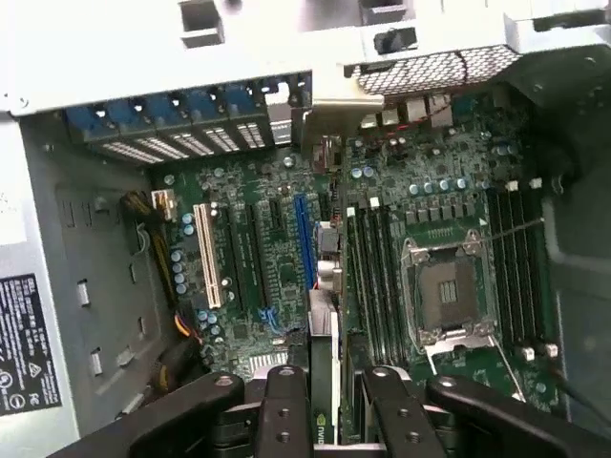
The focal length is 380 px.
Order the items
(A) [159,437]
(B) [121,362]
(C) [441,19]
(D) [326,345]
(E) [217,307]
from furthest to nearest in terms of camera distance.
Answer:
(E) [217,307] → (B) [121,362] → (C) [441,19] → (D) [326,345] → (A) [159,437]

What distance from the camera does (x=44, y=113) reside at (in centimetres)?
18.5

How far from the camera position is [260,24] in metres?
0.325

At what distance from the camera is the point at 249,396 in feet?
0.339

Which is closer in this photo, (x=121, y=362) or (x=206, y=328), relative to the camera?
(x=121, y=362)

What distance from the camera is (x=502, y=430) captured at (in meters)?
0.085

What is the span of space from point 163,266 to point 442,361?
0.830ft

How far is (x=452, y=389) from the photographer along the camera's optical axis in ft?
0.318

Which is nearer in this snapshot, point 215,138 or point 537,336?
point 215,138

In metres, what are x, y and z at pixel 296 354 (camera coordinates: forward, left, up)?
(0.130, 0.003, -0.042)

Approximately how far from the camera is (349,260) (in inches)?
12.58

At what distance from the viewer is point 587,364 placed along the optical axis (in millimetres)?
298

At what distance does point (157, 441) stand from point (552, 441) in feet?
0.271

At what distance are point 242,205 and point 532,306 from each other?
26.8 centimetres

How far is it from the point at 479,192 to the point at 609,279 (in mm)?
112

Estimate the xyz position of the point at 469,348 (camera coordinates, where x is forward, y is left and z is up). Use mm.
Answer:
(320, -141, -99)

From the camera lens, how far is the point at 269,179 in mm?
318

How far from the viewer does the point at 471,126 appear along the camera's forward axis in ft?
1.051

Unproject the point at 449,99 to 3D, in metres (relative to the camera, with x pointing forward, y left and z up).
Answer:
(0.289, -0.112, 0.104)

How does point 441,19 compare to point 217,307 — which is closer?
point 441,19

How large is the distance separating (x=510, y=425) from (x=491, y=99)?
11.13 inches

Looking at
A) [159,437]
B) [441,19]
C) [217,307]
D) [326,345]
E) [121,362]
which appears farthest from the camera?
[217,307]

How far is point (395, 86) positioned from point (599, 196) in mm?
168
